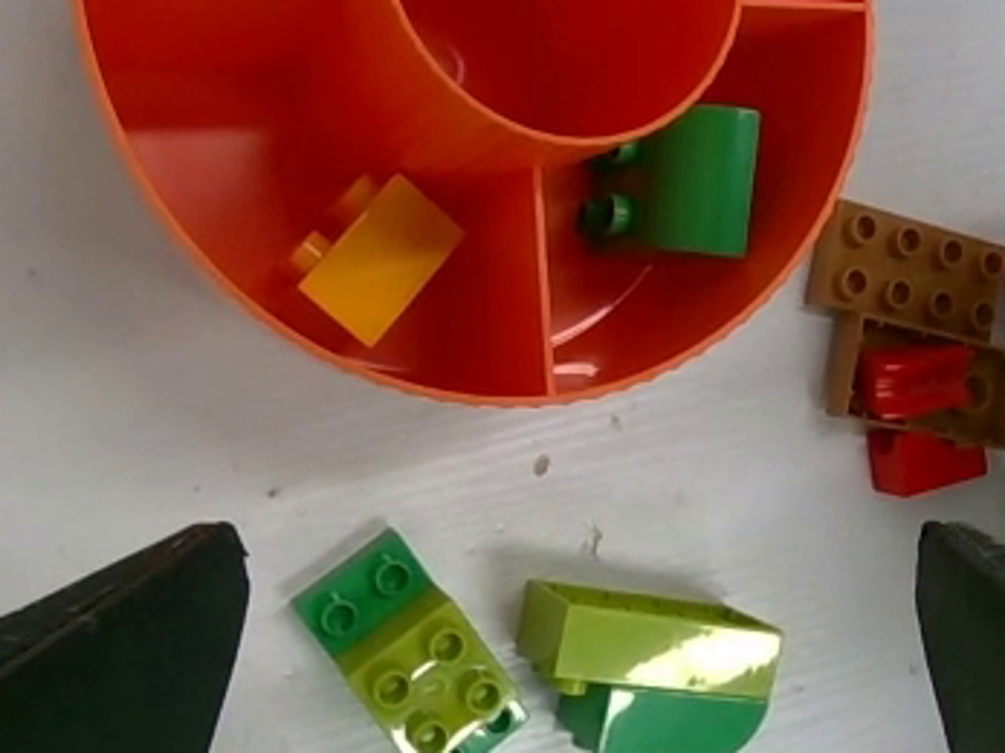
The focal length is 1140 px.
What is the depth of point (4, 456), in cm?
25.8
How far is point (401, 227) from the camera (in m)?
0.230
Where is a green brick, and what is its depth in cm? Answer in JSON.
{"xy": [690, 178], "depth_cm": 24.1}
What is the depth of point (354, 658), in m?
0.273
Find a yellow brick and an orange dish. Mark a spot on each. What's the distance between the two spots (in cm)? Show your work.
Yellow brick: at (380, 259), depth ≈ 22.9 cm
Orange dish: at (189, 91), depth ≈ 24.7 cm
Offset across the image ≈ 6.0 cm
Depth offset = 24.7 - 22.9 = 1.8 cm
Distance = √(offset across the image² + depth offset²) = √(6.0² + 1.8²) = 6.3 cm
